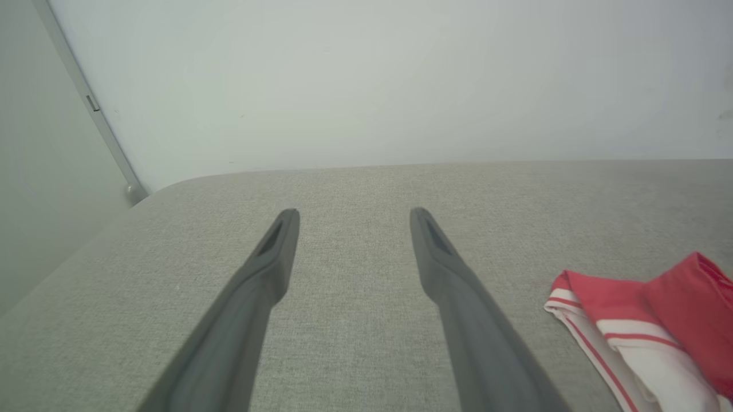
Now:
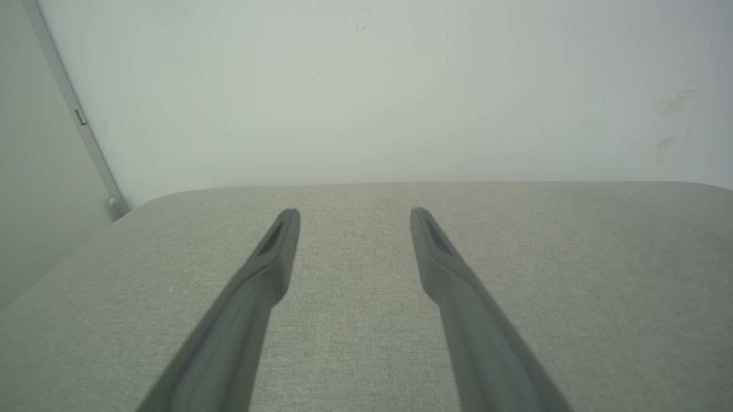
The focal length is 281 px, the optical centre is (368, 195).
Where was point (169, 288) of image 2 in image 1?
[176, 286]
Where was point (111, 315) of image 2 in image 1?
[115, 315]
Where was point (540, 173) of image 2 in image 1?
[581, 151]
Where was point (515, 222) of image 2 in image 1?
[564, 209]
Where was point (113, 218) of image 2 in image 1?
[130, 205]
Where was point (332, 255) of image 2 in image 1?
[354, 248]
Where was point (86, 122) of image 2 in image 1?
[98, 109]
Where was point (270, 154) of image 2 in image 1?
[285, 137]
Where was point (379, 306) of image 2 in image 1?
[410, 311]
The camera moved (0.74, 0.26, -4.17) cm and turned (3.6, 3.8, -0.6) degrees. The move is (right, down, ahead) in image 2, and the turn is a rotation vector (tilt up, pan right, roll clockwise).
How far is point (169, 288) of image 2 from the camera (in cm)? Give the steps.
Same point in image 1: (176, 286)
Lens distortion: small
Without the rotation = (176, 286) rotated by (-3.6, -3.8, 0.6) degrees = (141, 309)
Disparity in x = 141 − 169 = -28 px
Pixels from centre = 141 − 368 = -227 px
Depth = (focal length × move right − pixels from centre × move ahead) / disparity = (281 × 0.74 − (-227) × (-4.17)) / (-28) = (207.94 − 946.59) / (-28) = -738.65 / (-28) = 26.4 cm
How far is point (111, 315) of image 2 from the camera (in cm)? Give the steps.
Same point in image 1: (115, 315)
Lens distortion: too large to triangulate
Depth by eye ≈ 24.8 cm
